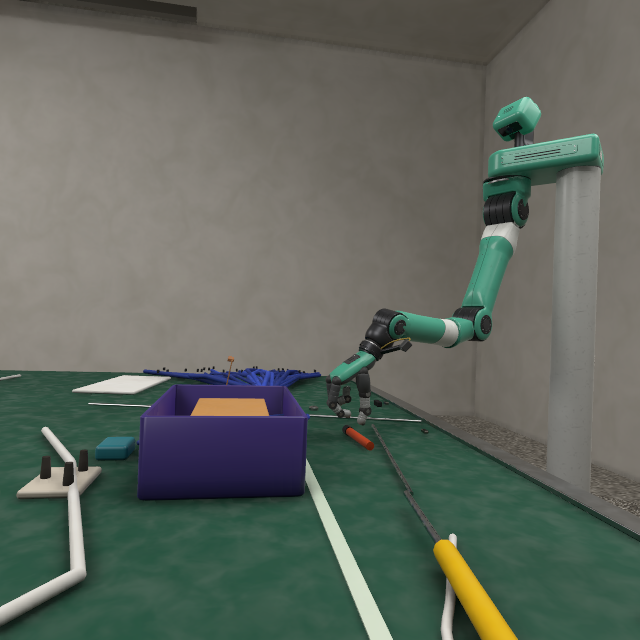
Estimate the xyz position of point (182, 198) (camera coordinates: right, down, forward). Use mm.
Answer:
(-1460, -1290, 4947)

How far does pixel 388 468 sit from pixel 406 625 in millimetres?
483

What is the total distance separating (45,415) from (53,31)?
16.718ft

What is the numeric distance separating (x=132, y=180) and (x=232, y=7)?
2.002 m

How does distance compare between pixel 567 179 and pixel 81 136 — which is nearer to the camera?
pixel 567 179

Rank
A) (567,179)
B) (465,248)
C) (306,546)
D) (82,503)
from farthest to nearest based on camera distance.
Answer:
1. (465,248)
2. (567,179)
3. (82,503)
4. (306,546)

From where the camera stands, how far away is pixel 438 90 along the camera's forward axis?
17.826 feet

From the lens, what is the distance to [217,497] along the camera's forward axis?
0.725 metres

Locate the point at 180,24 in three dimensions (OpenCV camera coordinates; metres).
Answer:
(-1.480, -3.136, 4.945)

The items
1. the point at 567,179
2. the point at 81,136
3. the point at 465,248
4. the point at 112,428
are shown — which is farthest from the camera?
the point at 465,248

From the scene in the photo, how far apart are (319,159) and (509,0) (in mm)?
2323

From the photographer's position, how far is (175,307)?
16.187ft

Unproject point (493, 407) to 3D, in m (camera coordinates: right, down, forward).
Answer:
(1.898, 0.957, 5.099)

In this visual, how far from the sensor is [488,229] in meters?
1.538

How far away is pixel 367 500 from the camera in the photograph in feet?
2.450

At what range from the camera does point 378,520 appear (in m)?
0.672

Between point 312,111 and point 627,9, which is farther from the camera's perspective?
point 312,111

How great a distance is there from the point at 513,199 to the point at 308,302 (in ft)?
12.359

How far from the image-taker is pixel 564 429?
54.44 inches

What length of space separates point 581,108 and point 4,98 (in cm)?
542.5

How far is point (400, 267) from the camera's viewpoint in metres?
5.354

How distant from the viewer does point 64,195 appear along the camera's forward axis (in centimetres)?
475.1

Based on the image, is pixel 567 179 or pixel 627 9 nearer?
pixel 567 179
